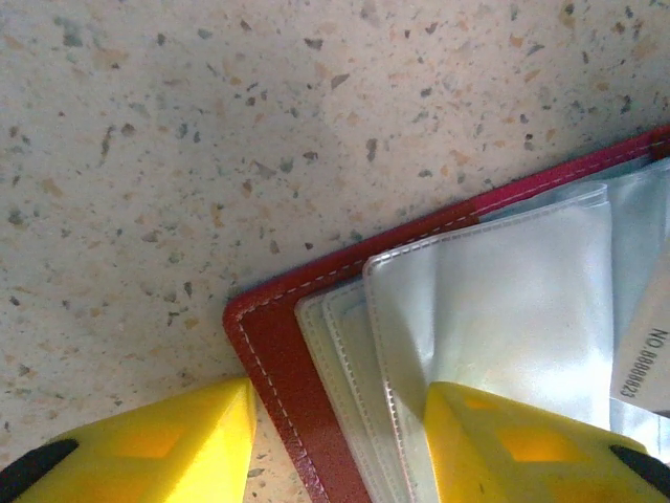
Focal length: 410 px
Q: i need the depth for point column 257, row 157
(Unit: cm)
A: 7.7 cm
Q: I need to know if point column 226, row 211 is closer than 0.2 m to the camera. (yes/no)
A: yes
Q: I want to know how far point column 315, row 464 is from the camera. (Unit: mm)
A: 98 mm
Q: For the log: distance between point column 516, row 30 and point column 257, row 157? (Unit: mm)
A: 57 mm
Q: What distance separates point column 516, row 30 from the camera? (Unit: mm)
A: 79 mm
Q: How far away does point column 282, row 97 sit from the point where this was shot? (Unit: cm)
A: 7.5 cm
